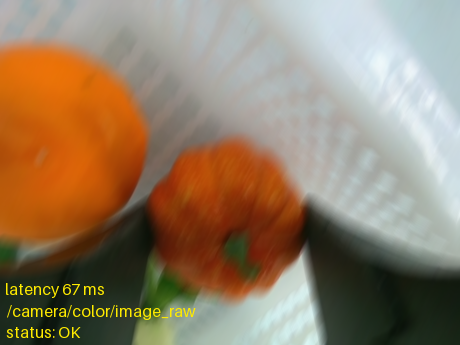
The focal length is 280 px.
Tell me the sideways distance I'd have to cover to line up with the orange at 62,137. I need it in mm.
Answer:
Left 63 millimeters.
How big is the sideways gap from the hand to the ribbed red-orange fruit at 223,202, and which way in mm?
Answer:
Left 2 millimeters.
